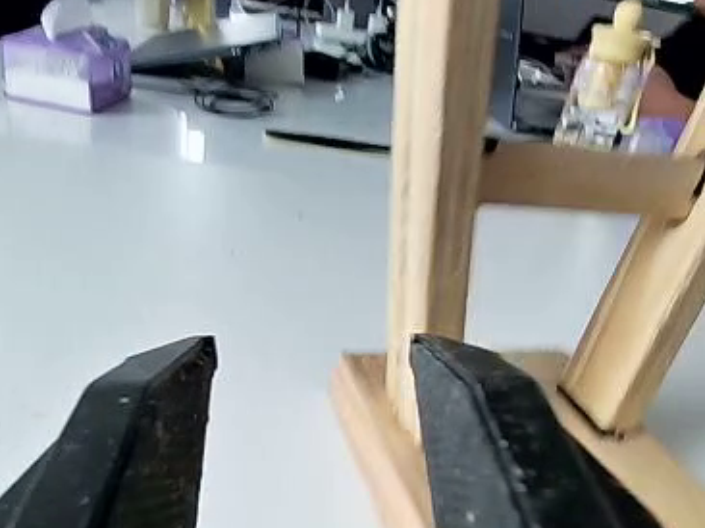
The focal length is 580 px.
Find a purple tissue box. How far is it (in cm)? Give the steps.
Position in the image: (78, 72)
Edge pixels: (66, 33), (66, 108)
Size in the image = 108 - 33 = 75 px
Physical size ≈ 7.4 cm
Depth = focal length * physical size / size in the image = 580 * 7.4 / 75 = 57.2 cm
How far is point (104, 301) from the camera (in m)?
0.327
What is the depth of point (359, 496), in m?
0.239
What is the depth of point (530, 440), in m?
0.064
